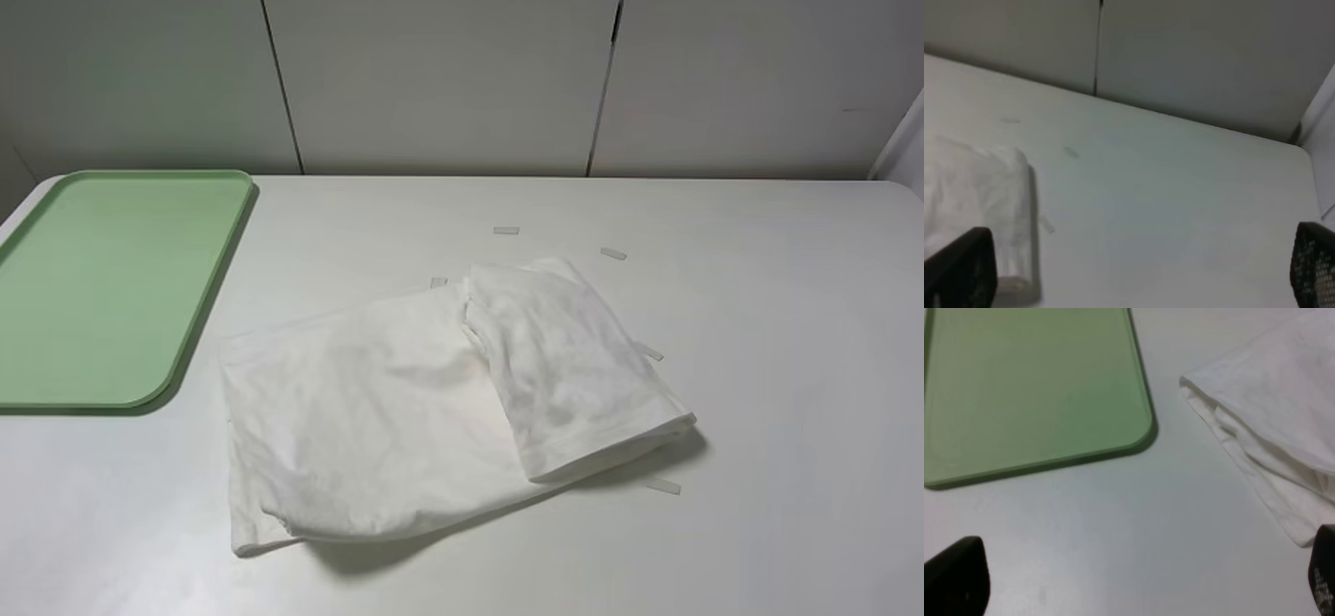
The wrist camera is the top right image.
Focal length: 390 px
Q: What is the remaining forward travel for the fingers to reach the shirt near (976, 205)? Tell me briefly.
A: Still 35.4cm.
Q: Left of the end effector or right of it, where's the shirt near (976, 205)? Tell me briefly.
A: Left for the shirt near (976, 205).
